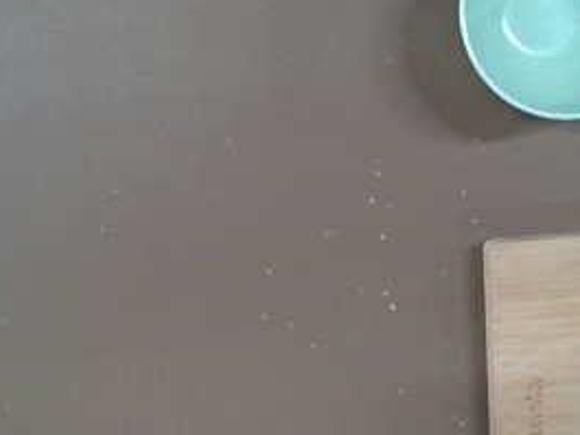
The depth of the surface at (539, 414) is 52.6 cm.
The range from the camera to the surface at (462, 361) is 53.7 cm.
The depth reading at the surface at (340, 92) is 52.0 cm.
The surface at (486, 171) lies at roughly 52.3 cm from the camera.
